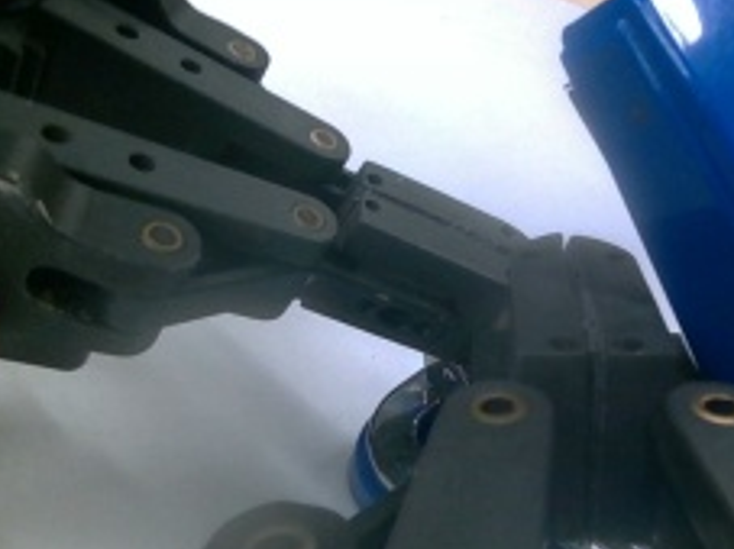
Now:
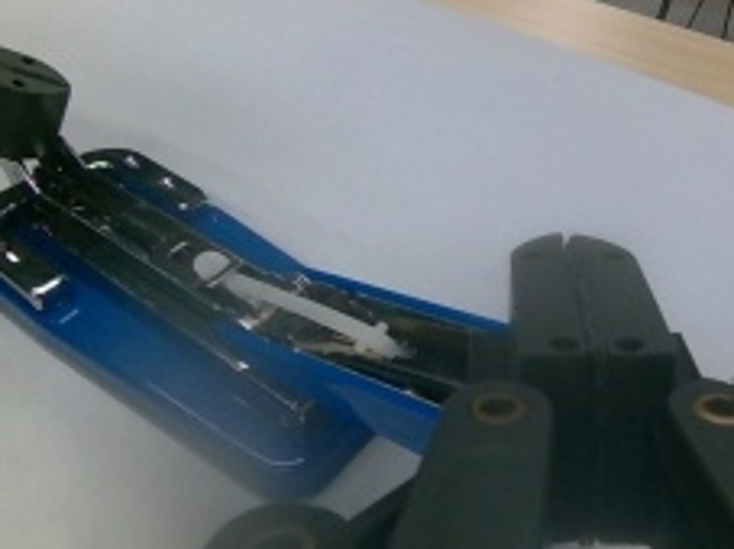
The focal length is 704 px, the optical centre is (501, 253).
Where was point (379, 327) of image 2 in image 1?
out of view
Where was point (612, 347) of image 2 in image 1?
on the gripper
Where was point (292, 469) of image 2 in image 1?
out of view
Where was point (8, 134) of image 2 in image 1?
[469, 333]
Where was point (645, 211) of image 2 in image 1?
out of view
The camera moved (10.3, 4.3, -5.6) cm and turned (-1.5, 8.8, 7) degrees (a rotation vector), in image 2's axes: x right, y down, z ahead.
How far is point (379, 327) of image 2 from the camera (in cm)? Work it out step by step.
Match in image 1: out of view, so can't triangulate
Depth by eye: about 13.9 cm
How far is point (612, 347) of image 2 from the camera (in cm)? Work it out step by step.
Match in image 1: it moves with the camera, so can't triangulate
Depth by eye: about 7.7 cm
